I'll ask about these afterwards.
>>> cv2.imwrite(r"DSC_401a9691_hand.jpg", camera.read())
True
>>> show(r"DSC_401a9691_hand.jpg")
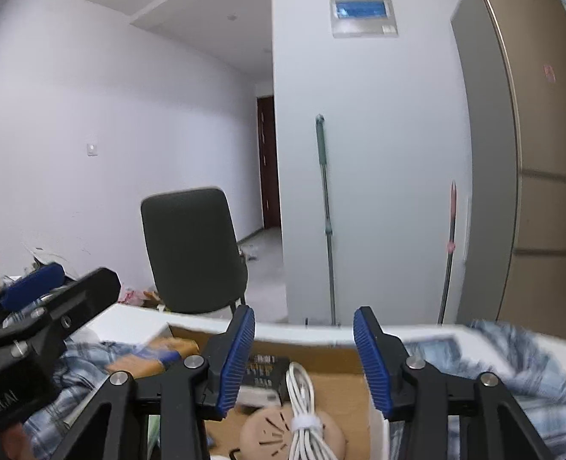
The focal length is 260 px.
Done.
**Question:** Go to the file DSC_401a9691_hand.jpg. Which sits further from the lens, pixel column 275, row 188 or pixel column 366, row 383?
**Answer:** pixel column 275, row 188

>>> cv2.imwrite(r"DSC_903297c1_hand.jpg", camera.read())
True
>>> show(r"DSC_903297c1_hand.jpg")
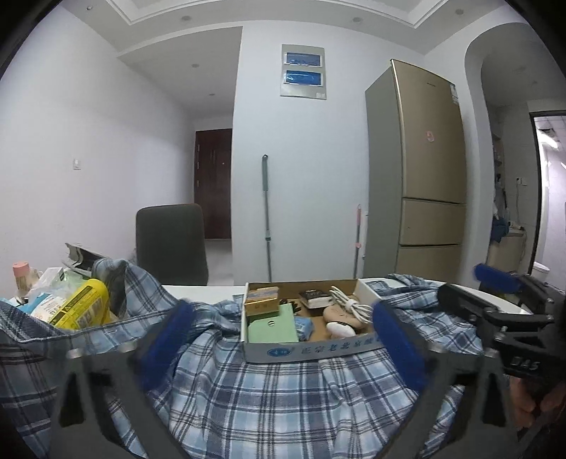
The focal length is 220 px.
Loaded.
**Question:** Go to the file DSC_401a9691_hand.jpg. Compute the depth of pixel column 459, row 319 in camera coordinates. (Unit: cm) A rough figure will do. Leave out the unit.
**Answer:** 108

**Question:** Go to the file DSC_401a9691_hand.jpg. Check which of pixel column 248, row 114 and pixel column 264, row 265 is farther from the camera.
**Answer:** pixel column 248, row 114

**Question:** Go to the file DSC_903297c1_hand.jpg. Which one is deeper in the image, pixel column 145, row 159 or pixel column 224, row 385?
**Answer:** pixel column 145, row 159

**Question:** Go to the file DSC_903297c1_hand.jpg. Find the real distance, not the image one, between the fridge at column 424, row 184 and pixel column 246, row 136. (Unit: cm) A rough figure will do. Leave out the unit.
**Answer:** 114

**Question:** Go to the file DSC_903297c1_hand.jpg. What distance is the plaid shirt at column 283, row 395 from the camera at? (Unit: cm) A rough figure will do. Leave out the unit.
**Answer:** 21

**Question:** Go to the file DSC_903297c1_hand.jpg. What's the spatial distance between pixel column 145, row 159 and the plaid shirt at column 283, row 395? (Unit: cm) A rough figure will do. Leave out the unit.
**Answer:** 281

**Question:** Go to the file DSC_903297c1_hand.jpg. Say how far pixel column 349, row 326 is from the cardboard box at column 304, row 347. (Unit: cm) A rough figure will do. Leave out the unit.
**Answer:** 8

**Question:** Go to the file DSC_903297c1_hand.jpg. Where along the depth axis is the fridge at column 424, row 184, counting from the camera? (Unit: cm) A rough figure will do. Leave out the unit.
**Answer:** 95

